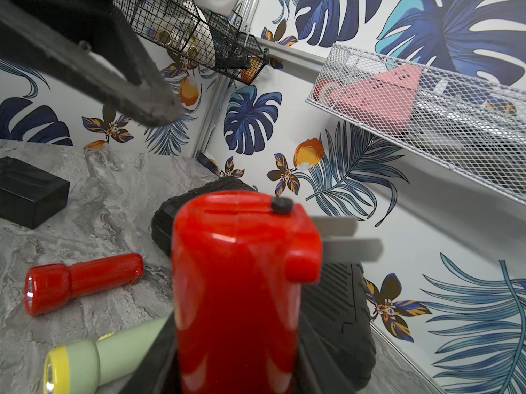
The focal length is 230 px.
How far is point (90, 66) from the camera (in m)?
0.091
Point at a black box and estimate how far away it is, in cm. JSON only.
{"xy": [11, 189], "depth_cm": 32.0}
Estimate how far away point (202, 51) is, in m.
0.552
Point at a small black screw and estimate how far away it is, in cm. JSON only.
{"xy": [281, 204], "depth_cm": 7.5}
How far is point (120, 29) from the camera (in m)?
0.120
